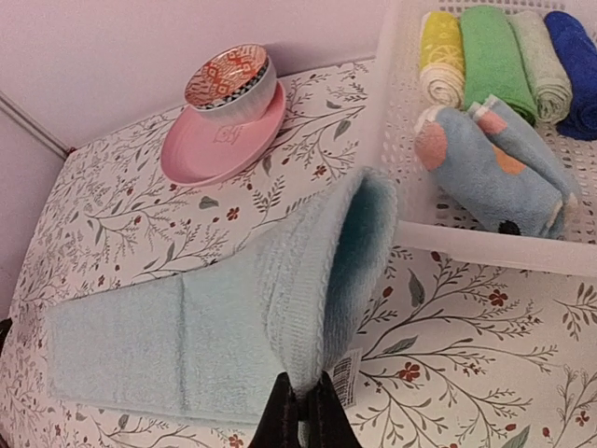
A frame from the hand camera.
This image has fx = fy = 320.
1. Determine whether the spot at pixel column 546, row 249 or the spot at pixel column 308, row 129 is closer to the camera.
the spot at pixel column 546, row 249
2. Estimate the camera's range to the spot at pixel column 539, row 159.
19.9 cm
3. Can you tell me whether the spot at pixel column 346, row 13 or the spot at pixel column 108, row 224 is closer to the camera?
the spot at pixel column 346, row 13
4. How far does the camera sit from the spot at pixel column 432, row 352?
21.5 cm
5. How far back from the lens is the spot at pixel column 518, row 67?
22.1 cm
